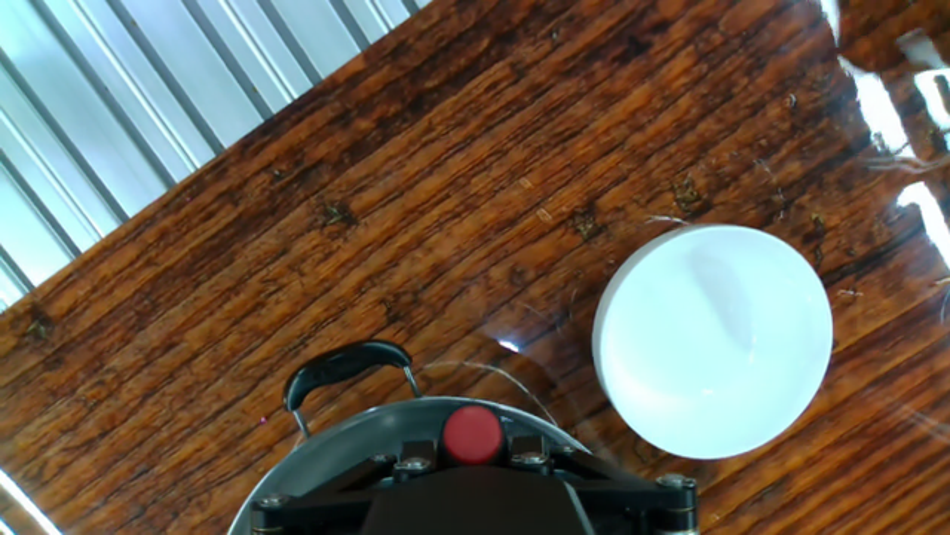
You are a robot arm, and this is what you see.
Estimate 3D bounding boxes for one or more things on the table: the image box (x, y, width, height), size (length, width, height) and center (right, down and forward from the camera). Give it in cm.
1. white bowl: [592, 224, 241, 235]; [15.4, 14.8, 6.8]; [15.1, 4.7, 45.8] cm

